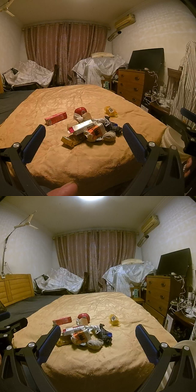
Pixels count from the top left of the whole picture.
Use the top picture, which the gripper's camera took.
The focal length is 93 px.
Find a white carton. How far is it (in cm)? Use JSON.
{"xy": [83, 127], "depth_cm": 36.3}
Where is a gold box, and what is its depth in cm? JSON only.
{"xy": [68, 141], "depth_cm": 33.3}
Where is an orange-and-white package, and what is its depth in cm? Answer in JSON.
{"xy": [96, 131], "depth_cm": 35.3}
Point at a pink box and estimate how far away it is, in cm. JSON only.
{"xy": [56, 118], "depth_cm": 51.4}
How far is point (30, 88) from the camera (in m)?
1.66
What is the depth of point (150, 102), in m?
1.06
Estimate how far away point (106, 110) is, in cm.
59.4
